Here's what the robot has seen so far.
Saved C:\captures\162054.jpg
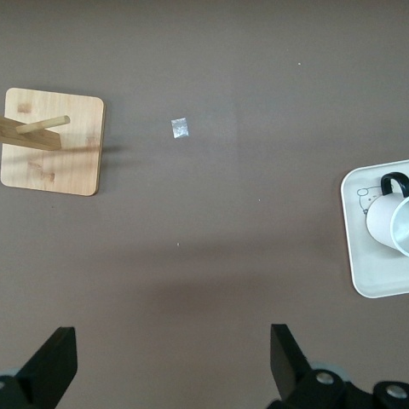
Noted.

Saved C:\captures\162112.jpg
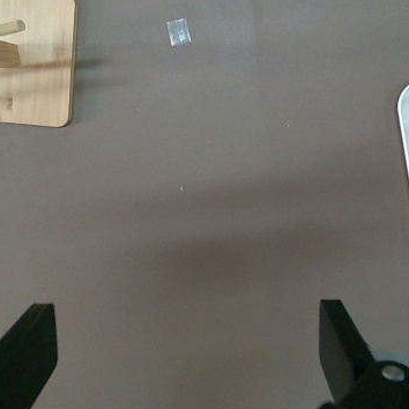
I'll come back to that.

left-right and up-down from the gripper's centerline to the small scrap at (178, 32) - 0.038 m left; 0.160 m up
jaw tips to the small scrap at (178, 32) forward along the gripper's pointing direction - 0.387 m
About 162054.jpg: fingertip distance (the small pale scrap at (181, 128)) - 0.414 m
